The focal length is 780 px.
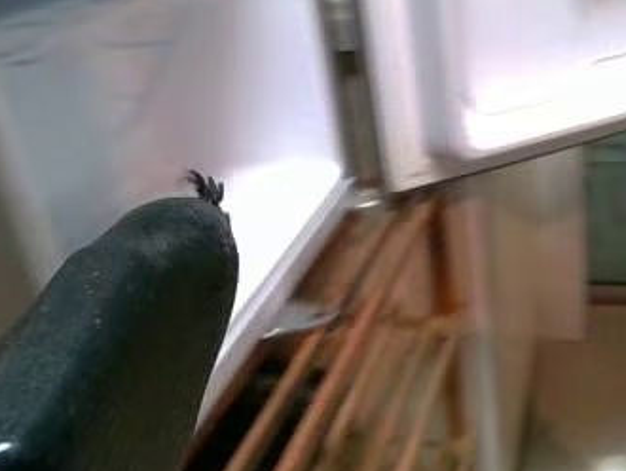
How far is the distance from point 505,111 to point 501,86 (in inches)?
0.91

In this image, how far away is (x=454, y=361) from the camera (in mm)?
910

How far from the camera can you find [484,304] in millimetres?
880

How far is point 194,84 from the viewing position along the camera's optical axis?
0.68 m

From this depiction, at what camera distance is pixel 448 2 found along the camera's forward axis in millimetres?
606

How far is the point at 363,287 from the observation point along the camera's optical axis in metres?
0.62

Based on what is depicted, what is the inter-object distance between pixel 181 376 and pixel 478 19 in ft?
1.95

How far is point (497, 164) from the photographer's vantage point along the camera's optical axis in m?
0.63

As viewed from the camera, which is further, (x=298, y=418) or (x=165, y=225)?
(x=298, y=418)

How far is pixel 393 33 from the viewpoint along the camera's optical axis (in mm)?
595

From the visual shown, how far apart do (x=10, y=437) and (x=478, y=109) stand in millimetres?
622

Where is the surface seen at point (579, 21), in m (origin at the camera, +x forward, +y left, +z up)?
(0.652, -0.237, 0.190)

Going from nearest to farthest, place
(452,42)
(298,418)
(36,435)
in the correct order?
(36,435)
(298,418)
(452,42)

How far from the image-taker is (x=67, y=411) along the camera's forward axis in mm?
66

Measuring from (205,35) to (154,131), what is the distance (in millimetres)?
111

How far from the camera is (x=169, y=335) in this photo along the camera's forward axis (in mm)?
84

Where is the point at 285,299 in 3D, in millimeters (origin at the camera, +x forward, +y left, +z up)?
(591, 18, -46)

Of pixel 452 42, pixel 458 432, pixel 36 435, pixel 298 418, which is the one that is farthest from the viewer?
pixel 458 432

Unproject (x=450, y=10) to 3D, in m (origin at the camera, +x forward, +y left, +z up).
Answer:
(0.611, -0.112, 0.184)

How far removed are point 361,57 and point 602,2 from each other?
23.1 cm

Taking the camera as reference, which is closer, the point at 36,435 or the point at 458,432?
the point at 36,435

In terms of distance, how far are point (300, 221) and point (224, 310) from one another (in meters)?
0.55

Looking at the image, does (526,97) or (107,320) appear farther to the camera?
(526,97)
